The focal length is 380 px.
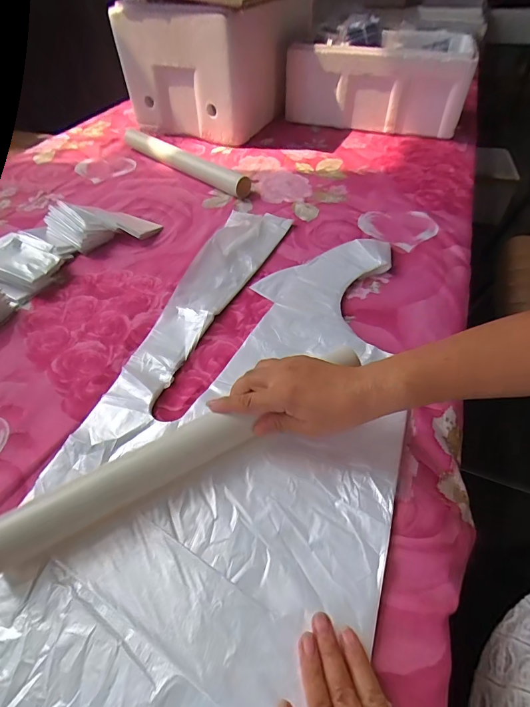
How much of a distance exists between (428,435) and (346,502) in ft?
0.37

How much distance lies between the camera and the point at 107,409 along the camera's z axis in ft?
1.28

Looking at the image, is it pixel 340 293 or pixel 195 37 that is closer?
pixel 340 293

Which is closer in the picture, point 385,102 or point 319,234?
point 319,234

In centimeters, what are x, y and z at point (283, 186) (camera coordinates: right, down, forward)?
(3.5, -31.2, 71.9)

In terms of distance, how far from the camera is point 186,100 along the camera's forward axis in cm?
81.1

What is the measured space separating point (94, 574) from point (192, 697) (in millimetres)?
111

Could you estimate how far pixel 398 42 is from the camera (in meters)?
0.94

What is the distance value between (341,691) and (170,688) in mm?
112

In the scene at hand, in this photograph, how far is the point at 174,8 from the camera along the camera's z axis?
697mm

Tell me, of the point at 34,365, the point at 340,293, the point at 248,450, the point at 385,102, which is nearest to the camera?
the point at 248,450

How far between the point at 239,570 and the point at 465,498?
212 mm

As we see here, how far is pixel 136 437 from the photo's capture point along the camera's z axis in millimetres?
376

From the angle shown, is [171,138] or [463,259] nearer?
[463,259]

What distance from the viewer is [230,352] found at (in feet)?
1.51

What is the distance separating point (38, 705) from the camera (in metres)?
0.25

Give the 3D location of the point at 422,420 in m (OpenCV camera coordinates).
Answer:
(0.160, 0.068, 0.390)

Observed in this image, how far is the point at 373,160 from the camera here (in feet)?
2.62

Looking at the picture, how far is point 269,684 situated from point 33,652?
0.16 metres

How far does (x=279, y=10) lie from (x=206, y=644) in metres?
1.00

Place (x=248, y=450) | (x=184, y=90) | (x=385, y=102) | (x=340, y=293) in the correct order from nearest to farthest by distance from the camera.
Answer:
1. (x=248, y=450)
2. (x=340, y=293)
3. (x=184, y=90)
4. (x=385, y=102)

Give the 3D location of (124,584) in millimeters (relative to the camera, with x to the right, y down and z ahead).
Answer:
(-108, 176, 294)

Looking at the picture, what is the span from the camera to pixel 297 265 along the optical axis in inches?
22.17
